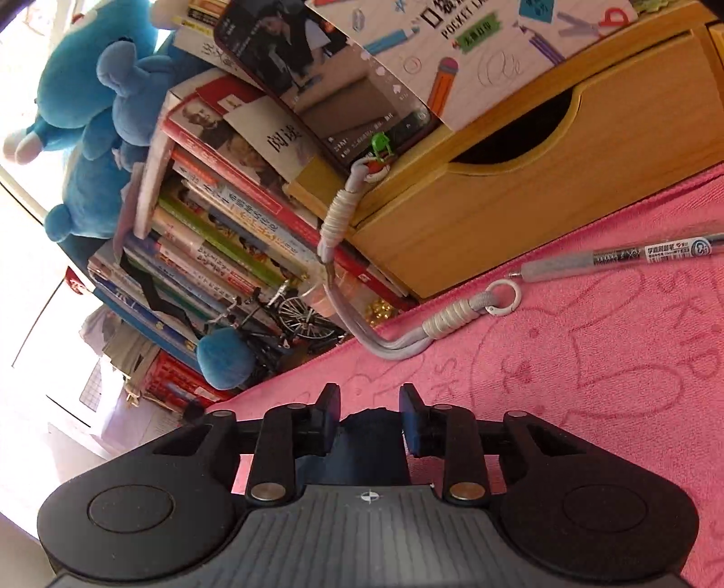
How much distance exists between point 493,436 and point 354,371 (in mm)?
186

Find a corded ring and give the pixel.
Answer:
(502,296)

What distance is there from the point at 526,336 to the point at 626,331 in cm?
5.3

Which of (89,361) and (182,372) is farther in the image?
(89,361)

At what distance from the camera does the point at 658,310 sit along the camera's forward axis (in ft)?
0.340

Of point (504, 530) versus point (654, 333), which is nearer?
point (504, 530)

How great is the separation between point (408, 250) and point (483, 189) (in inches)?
2.42

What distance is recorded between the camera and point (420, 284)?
22.1 cm

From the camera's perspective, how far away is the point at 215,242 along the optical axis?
0.312 m

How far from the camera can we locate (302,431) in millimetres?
94

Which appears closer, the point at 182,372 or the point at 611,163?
the point at 611,163

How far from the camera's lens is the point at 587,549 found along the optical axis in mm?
36

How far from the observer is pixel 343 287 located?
245 mm

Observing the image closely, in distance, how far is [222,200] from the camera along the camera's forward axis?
26.7 cm

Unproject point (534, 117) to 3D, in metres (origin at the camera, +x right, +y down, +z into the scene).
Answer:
(0.078, -0.093, 0.128)

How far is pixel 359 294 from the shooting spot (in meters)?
0.254

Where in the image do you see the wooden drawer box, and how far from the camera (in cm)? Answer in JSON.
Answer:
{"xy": [521, 204], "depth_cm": 15.3}

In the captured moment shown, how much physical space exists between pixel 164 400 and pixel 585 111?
79.7 centimetres

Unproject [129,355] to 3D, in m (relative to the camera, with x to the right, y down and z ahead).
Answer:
(-0.375, 0.067, 0.430)

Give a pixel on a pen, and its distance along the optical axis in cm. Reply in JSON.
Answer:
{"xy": [625, 258], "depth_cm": 12.6}
